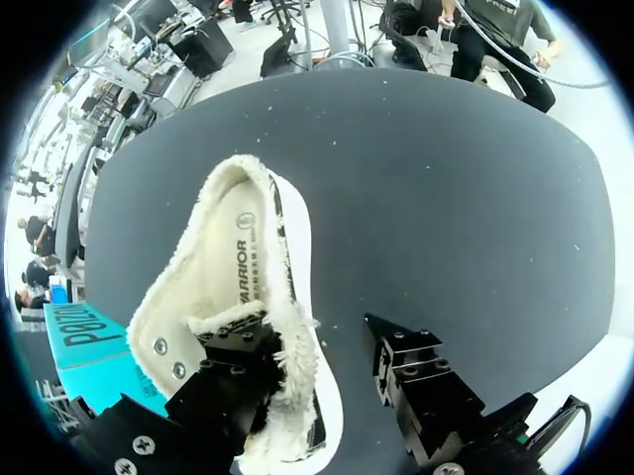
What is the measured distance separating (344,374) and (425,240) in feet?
0.40

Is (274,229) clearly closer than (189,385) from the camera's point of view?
No

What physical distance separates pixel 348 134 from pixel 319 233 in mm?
91

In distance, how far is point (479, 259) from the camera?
0.13 m

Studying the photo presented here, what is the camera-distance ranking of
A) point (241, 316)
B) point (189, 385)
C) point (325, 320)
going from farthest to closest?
point (325, 320), point (241, 316), point (189, 385)

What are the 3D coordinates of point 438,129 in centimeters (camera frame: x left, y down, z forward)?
(-10.7, -10.6, 15.1)

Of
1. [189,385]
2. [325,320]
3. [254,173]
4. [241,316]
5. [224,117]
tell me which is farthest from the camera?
[224,117]

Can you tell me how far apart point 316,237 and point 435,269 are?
9.4 centimetres

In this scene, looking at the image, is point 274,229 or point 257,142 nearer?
point 274,229

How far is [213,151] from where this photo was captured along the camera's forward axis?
18.9 centimetres

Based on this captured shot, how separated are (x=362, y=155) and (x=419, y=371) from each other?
155 millimetres

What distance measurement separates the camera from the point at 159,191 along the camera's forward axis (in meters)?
0.20

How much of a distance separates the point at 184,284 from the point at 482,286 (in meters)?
0.21

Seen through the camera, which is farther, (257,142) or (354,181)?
(257,142)

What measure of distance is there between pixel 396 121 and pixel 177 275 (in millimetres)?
206

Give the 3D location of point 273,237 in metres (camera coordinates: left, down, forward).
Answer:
(0.024, -0.003, 0.100)

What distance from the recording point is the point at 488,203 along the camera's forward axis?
5.36 inches

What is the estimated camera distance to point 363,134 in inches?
6.37

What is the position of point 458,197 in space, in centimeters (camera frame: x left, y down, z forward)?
(-11.0, -3.7, 14.2)

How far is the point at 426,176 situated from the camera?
0.488 ft

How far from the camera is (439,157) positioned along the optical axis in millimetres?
148

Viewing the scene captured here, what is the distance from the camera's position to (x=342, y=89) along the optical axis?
0.566 ft

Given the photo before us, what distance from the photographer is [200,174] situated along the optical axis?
188mm
